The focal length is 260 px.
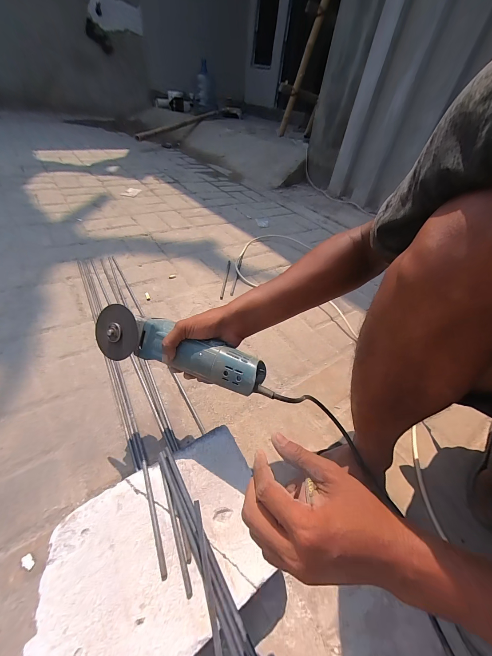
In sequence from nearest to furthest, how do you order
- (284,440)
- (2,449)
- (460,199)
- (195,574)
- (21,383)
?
(460,199) → (284,440) → (195,574) → (2,449) → (21,383)

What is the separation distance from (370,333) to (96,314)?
0.72 meters

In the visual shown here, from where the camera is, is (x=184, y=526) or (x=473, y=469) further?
(x=473, y=469)

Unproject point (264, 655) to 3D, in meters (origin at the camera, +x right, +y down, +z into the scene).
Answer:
(0.022, 0.398, 0.311)

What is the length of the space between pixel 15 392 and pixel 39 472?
0.621 ft

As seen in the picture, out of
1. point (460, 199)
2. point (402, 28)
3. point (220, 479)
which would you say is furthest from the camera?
point (402, 28)

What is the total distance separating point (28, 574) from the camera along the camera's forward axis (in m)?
0.34

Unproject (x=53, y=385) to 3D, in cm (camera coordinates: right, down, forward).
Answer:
(-40.5, 12.1, 53.8)

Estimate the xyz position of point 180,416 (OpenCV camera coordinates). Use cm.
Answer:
(-13.3, 18.0, 51.8)

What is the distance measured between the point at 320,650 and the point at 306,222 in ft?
4.96

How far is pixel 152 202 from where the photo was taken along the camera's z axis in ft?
4.62

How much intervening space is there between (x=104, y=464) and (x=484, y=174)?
584 millimetres

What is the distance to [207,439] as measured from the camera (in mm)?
420

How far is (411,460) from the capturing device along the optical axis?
509 mm

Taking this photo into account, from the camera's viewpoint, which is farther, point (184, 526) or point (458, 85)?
point (458, 85)

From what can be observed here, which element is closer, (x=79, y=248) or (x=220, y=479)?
(x=220, y=479)

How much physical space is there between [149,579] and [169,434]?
0.21m

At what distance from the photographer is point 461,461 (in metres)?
0.55

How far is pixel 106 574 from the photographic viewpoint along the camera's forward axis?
29.3 cm

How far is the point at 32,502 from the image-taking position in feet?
1.27

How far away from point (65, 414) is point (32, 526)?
0.18 meters

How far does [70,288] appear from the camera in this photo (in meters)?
0.78

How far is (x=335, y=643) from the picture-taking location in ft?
1.09
